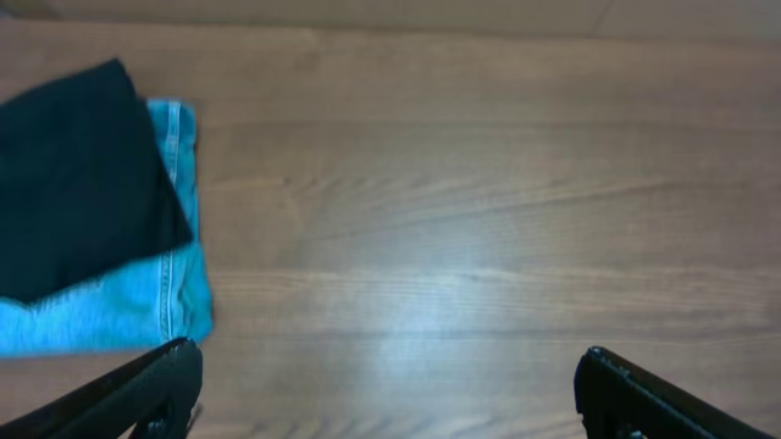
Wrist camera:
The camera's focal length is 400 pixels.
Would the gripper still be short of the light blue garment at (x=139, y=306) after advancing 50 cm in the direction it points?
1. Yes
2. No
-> 2. No
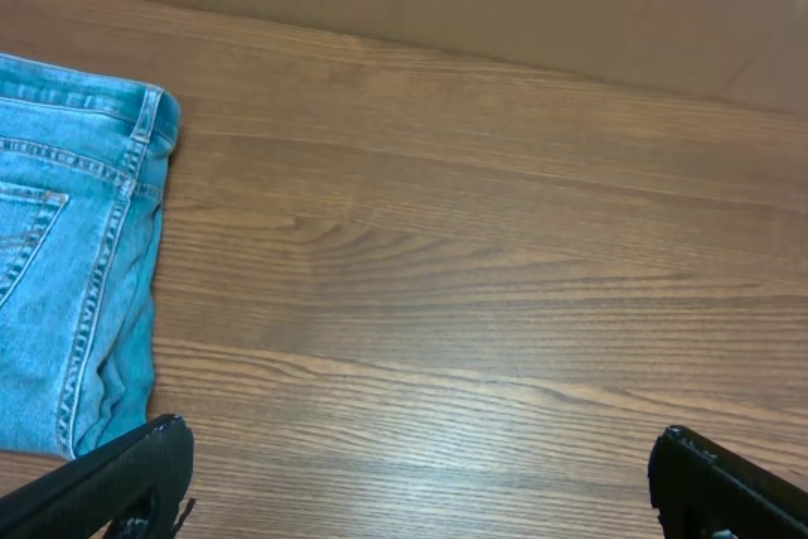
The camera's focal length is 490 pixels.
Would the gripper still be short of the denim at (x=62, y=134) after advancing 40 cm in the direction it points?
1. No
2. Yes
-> 1. No
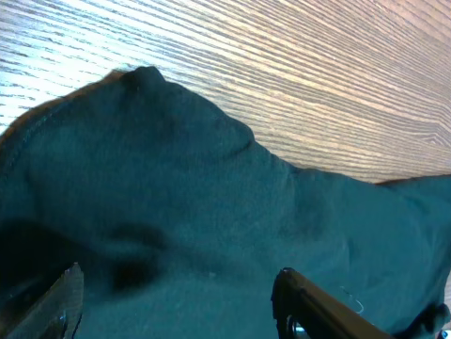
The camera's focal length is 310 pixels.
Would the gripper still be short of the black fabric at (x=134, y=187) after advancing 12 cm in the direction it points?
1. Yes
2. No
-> 2. No
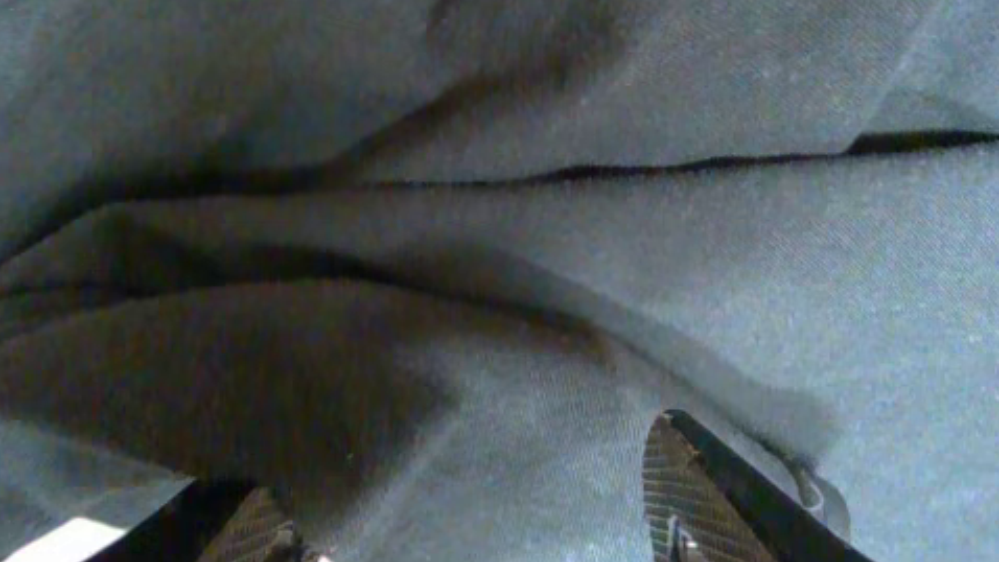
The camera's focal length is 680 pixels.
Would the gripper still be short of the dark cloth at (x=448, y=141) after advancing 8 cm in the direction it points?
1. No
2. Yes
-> 1. No
